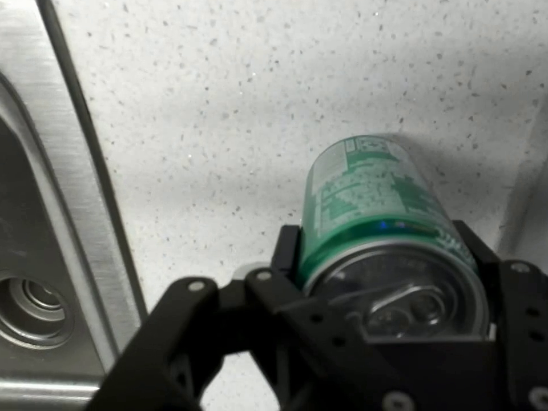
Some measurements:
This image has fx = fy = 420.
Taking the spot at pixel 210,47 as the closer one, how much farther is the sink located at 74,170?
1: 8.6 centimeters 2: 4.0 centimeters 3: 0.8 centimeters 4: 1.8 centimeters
2
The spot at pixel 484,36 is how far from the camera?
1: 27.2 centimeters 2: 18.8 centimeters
2
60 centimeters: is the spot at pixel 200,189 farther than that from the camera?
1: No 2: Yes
1
